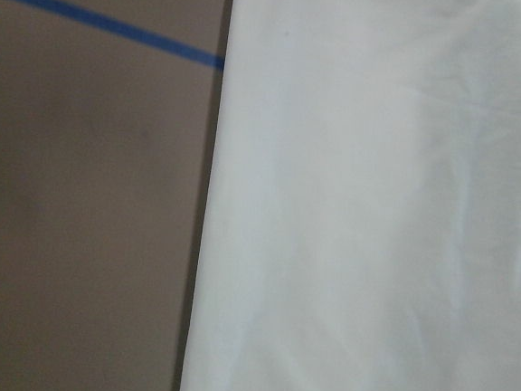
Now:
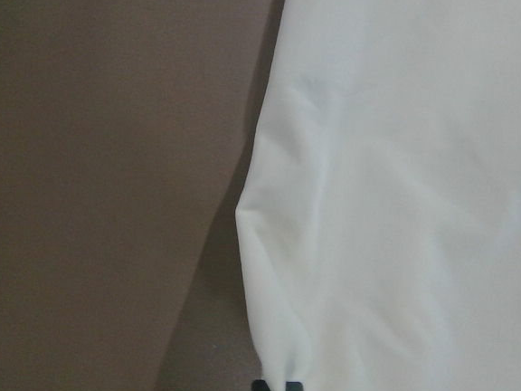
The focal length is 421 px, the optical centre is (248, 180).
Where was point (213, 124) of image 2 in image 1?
out of view
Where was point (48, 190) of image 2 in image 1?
out of view
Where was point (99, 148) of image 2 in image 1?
out of view
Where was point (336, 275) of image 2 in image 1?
out of view
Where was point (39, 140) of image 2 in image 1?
out of view
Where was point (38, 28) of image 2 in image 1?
out of view
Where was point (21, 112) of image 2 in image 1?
out of view
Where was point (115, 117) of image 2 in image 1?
out of view
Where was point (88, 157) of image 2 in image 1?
out of view
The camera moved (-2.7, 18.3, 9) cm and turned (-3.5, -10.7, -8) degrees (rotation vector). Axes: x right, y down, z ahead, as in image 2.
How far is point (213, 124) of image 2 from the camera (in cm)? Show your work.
Match in image 1: out of view, so can't triangulate
Depth ≈ 19.8 cm
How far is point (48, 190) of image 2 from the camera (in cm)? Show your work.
Match in image 1: out of view, so can't triangulate
Depth ≈ 18.8 cm
